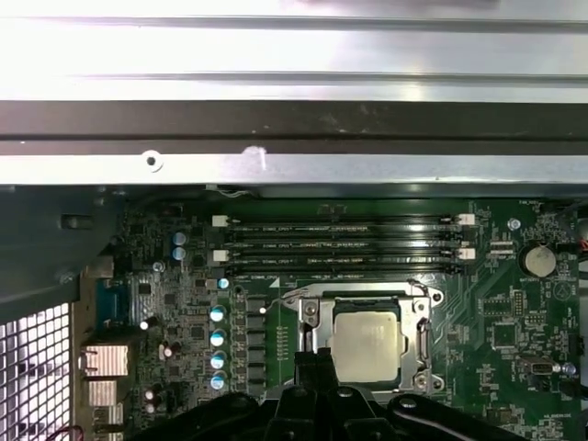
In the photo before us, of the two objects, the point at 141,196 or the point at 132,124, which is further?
the point at 141,196

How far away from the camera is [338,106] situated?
0.080 metres

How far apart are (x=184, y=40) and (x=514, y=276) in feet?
0.896

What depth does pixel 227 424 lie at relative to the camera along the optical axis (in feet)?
0.310

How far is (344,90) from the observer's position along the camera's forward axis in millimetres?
260

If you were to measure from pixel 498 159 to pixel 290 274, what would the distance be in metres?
0.160

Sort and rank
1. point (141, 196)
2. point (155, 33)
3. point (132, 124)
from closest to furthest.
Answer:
point (132, 124) < point (141, 196) < point (155, 33)

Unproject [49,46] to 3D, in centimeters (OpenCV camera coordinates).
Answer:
(-16.9, -12.4, 25.0)

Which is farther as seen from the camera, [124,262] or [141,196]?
[124,262]

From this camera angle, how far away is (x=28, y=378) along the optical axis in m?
0.158

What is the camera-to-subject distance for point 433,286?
0.232 meters

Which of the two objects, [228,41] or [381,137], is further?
[228,41]

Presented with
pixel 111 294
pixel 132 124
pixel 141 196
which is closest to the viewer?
pixel 132 124

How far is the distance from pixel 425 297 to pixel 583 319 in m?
0.109

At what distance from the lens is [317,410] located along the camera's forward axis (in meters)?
0.104

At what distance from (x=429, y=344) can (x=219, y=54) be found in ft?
0.785

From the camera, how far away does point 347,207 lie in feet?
0.754

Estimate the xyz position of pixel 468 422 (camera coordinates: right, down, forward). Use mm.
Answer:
(47, 53, 97)

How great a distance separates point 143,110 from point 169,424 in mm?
77

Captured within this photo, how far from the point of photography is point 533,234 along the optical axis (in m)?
0.235

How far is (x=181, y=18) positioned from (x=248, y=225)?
0.507ft

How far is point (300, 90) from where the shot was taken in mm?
259

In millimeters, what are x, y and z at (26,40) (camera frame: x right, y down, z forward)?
(-184, -127, 250)
